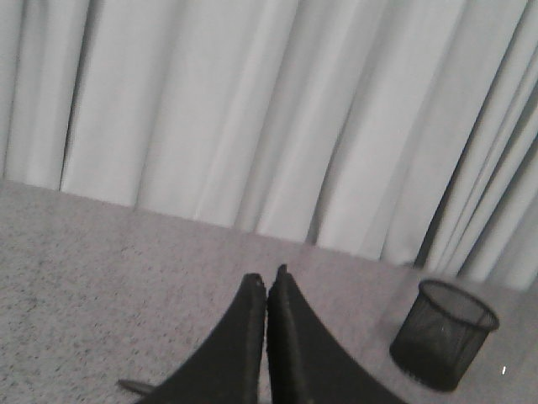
Q: Need to know how long the bucket seen at <443, 334> is before moving on. Report lengths in centimeters. Round it. Digits only.
A: 12
Q: The pale curtain seen at <253, 118> is how far from the bucket seen at <443, 334>? Report lengths in centimeters. Round it. Digits only.
A: 36
Q: camera to the pale curtain seen at <253, 118> distance pls
Report lengths in centimeters. Round it. Digits only.
A: 60
